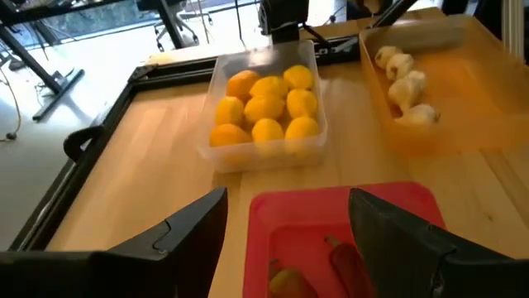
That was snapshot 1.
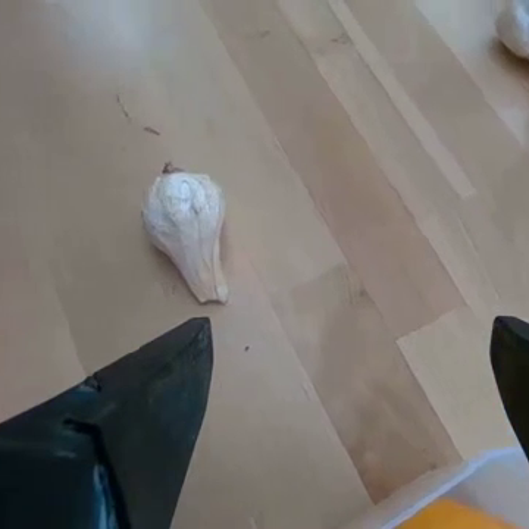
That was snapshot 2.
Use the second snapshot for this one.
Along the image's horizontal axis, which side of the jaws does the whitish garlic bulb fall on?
left
